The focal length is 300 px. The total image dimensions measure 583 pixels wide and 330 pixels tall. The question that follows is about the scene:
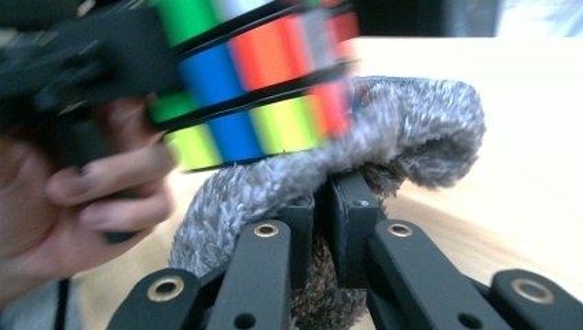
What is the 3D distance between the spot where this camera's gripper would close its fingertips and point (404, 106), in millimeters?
45

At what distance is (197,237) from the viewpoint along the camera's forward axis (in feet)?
0.256

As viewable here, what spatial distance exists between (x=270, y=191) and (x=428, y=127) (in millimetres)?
71

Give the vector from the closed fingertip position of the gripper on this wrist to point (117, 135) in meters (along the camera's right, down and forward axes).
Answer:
(-0.109, -0.024, 0.060)

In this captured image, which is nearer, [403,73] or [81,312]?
[81,312]

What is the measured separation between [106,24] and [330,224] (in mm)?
81

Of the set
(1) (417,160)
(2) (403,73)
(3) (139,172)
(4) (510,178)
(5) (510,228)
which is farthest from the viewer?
(2) (403,73)

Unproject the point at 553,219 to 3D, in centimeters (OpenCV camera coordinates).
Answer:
(17.3, 3.6, 19.6)

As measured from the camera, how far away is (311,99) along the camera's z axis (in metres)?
0.085

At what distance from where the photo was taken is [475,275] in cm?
18.2

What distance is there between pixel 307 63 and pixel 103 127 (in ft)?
0.453

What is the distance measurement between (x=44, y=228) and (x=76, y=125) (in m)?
0.061

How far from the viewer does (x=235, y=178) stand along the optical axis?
3.23 inches

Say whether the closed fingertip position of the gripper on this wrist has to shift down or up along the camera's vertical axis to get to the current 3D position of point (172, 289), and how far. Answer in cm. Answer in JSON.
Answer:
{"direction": "down", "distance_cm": 1.8}

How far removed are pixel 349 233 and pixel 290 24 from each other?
0.054m

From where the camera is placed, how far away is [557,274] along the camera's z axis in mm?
170

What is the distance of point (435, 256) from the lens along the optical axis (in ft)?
0.199

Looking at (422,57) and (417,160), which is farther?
(422,57)

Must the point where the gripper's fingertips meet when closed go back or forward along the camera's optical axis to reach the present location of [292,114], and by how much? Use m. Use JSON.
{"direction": "back", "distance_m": 0.025}

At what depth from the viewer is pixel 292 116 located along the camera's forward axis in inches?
3.44

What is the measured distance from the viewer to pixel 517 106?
29.8 cm

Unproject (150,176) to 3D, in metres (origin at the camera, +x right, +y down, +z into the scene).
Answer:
(-0.078, 0.007, 0.167)

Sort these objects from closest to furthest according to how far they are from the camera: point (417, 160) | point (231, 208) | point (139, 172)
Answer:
point (231, 208) < point (417, 160) < point (139, 172)

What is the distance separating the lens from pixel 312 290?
0.089m

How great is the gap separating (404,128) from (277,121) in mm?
54

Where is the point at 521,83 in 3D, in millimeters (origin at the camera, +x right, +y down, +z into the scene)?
(255, -90, 327)

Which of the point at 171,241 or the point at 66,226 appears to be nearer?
the point at 66,226
